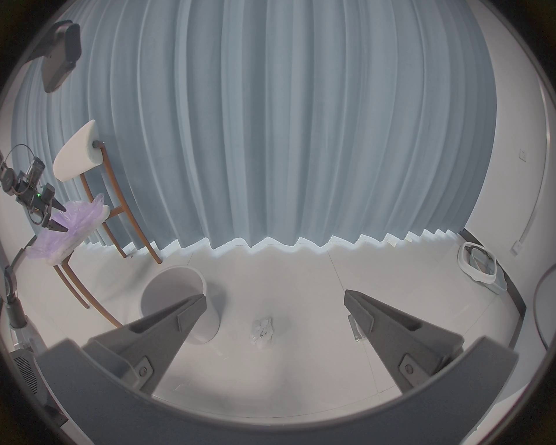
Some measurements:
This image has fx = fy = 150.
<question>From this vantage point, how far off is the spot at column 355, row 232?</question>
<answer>0.760 m</answer>
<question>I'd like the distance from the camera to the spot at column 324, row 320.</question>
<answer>0.473 m</answer>
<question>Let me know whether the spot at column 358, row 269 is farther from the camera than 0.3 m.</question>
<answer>yep</answer>
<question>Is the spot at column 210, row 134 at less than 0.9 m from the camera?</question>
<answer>yep</answer>
